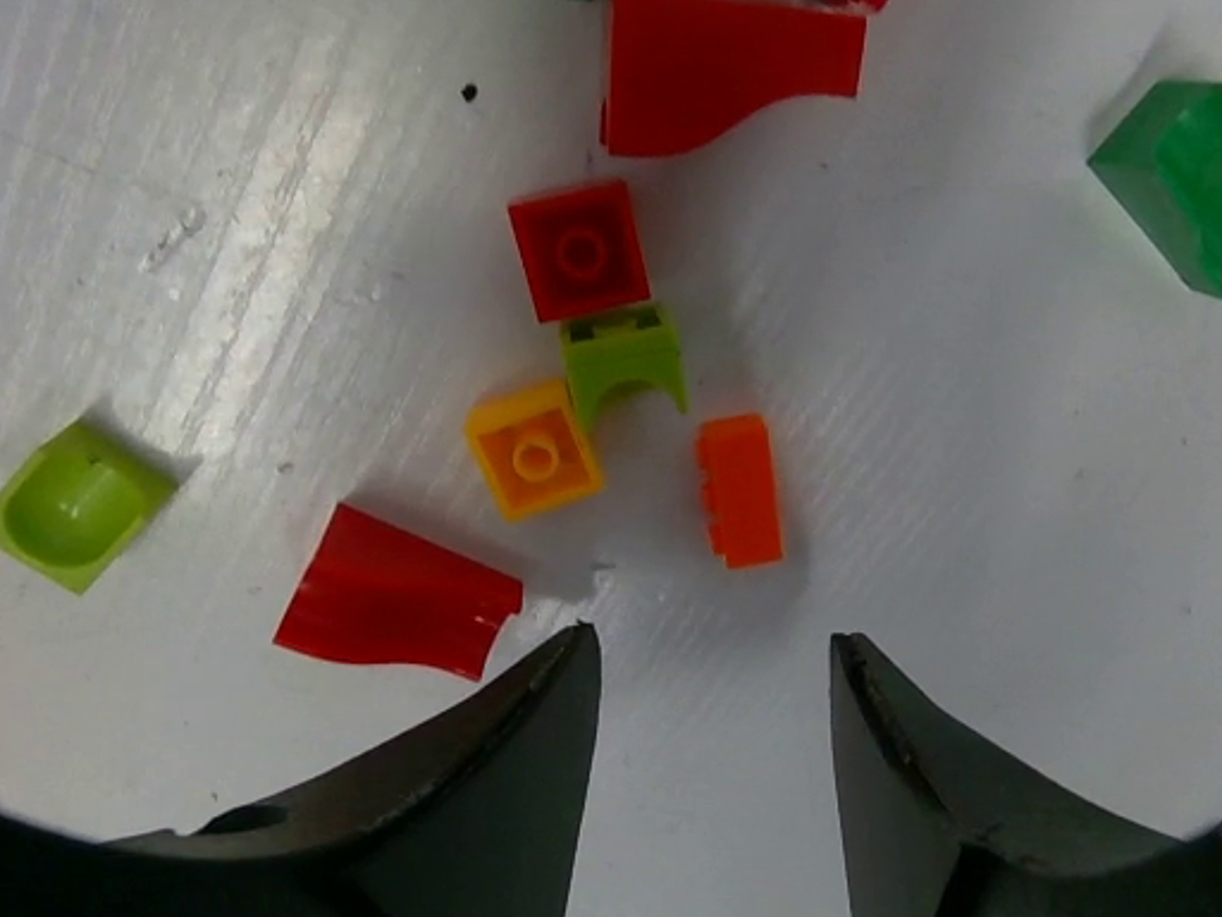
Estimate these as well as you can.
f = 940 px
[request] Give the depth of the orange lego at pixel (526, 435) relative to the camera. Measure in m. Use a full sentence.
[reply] The range from the camera to the orange lego at pixel (526, 435) is 0.137 meters.
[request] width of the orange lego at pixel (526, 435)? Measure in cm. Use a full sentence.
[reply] The orange lego at pixel (526, 435) has a width of 1.5 centimeters.
